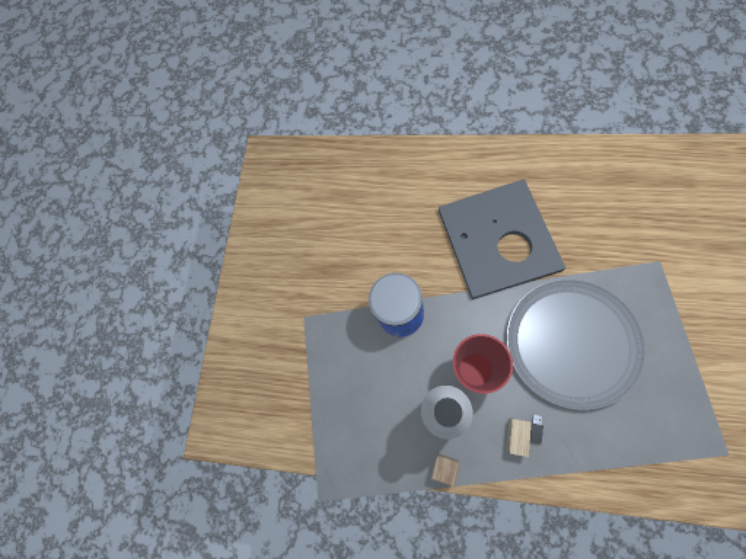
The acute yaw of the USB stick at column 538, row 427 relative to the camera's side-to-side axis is 78 degrees.
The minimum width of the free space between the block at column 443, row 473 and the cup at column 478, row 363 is 10.1 cm.
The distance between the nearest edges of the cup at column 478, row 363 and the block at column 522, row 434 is 5.2 cm.
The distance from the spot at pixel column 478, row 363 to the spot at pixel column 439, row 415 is 21.3 cm.
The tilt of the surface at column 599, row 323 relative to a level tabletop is 0 degrees.
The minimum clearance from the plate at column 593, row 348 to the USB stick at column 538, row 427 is 2.5 cm.
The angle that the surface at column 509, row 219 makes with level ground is 0 degrees.
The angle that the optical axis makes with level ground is 71 degrees.
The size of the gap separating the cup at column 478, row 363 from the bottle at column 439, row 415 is 0.9 cm.
